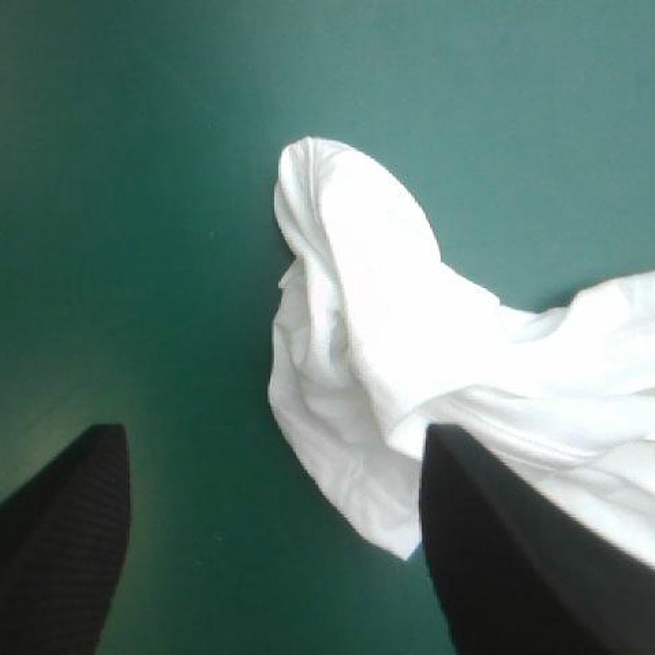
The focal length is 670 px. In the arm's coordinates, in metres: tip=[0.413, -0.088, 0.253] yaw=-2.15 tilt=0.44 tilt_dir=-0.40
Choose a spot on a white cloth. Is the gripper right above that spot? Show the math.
White cloth: pixel (588, 395)
Where the gripper would land: (308, 395)
Offset right in the picture ≈ 0.108 m
Offset up in the picture ≈ -0.001 m
Picture right, in the arm's axes = (cos(yaw), sin(yaw)) = (cos(-2.15), sin(-2.15)) = (-0.547, -0.837)
Picture up, in the arm's axes = (-sin(yaw), cos(yaw)) = (0.837, -0.547)
Move = offset right * picture right + offset up * picture up = 0.108 * (-0.547, -0.837) + (-0.001) * (0.837, -0.547) = (-0.060, -0.090) m
Target = tip + move = (0.413, -0.088) + (-0.060, -0.090) = (0.353, -0.178) m
Distance to move = sqrt((-0.060)^2 + (-0.090)^2) = 0.108 m
Lined up (within 0.02 m)? 0.108 >= 0.02, so no
